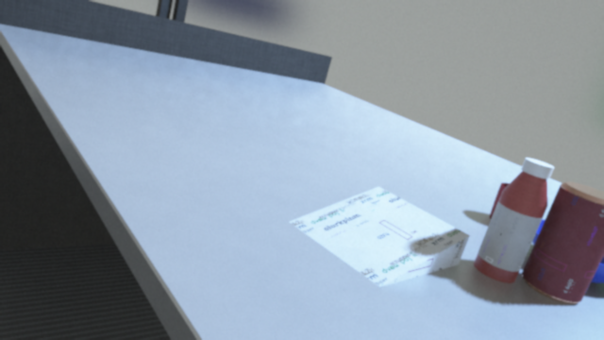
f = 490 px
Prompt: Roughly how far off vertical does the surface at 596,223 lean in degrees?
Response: 0

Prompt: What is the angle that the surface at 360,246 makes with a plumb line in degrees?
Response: 76

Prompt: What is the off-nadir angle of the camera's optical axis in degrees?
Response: 74

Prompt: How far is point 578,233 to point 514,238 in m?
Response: 0.061

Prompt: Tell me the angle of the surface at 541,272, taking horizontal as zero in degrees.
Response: 90

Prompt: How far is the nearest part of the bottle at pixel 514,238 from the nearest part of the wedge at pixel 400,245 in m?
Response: 0.022

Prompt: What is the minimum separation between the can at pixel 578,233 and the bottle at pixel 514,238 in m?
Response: 0.008

